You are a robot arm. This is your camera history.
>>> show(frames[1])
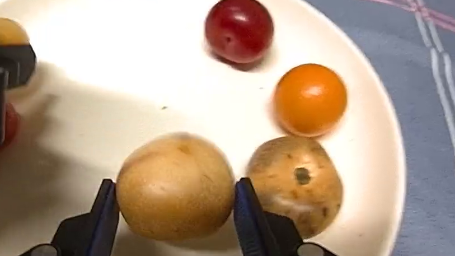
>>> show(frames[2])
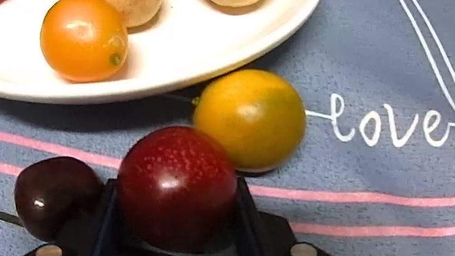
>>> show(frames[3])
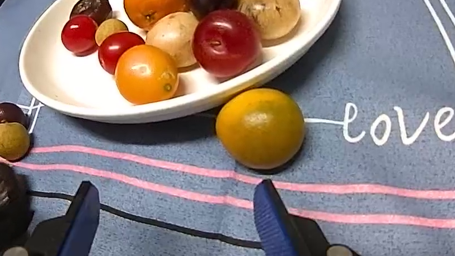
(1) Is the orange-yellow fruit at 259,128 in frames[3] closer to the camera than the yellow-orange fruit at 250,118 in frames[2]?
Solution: No
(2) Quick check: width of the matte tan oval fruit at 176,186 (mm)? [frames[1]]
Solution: 39 mm
